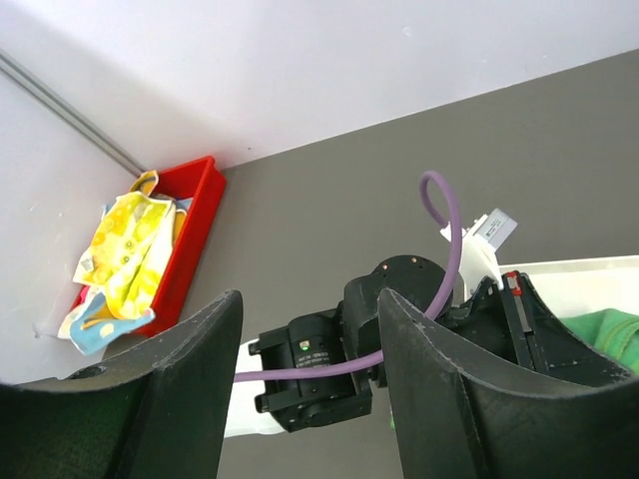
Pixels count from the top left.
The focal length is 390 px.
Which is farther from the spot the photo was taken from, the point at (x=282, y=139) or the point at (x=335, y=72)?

The more distant is the point at (x=282, y=139).

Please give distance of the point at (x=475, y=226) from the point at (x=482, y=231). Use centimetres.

0.7 cm

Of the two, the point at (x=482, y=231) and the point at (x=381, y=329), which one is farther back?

The point at (x=482, y=231) is farther.

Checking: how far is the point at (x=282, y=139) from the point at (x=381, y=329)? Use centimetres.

It's about 81.7 cm.

